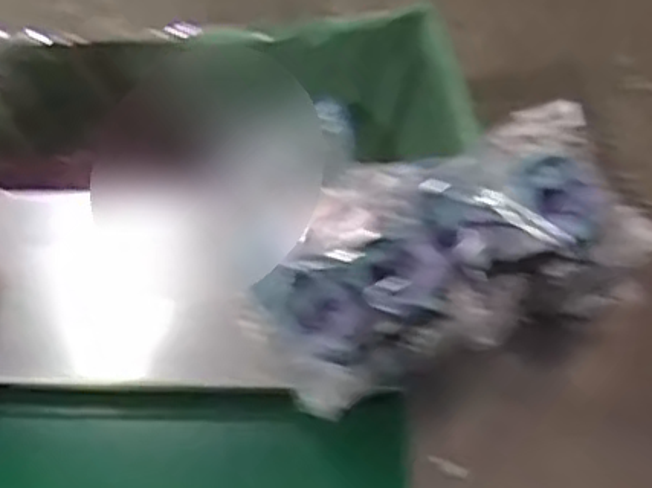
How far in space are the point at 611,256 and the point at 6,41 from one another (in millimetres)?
925

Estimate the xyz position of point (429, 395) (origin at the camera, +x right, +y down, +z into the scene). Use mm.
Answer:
(95, 139, 809)

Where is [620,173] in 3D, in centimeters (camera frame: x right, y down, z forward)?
(61.0, -14.7, 184.2)

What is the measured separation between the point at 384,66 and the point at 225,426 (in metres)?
0.699

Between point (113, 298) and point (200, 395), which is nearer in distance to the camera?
point (200, 395)

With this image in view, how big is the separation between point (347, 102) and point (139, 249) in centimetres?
57.2

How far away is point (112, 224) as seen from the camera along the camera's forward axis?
96.1 cm

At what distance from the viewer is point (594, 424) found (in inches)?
34.20

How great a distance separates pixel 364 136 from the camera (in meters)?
1.428

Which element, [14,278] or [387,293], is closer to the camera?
[387,293]

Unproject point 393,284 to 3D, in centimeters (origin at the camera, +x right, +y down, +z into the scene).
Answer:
(5.4, 3.2, 70.5)

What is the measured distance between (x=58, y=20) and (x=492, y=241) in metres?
1.777

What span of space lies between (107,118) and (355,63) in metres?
0.392

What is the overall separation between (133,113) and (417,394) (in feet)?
2.417

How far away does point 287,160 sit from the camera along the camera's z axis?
48.49 inches

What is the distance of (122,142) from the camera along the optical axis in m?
1.385

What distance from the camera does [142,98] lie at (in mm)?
1307

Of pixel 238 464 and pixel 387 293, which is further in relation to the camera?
pixel 238 464

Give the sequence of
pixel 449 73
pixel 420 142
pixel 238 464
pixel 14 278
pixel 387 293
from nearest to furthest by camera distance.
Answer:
pixel 387 293 → pixel 238 464 → pixel 14 278 → pixel 449 73 → pixel 420 142

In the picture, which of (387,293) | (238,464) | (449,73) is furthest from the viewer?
(449,73)

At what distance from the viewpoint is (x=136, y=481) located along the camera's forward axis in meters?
0.797

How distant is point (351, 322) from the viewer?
0.707 meters

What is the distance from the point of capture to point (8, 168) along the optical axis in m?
1.372
